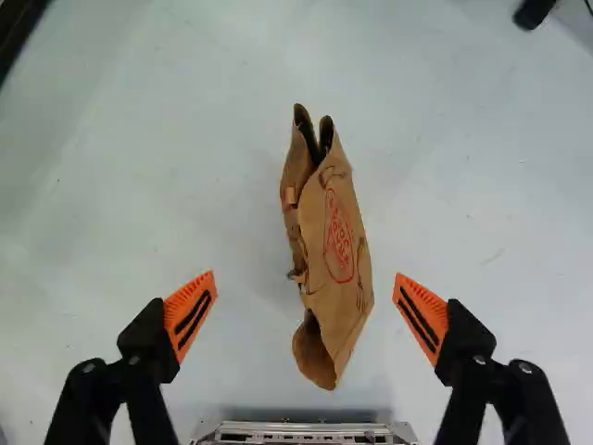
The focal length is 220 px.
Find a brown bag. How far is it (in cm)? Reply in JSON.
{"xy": [330, 273], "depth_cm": 34.6}
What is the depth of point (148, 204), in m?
0.586
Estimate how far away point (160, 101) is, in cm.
56.9
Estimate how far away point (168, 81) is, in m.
0.565
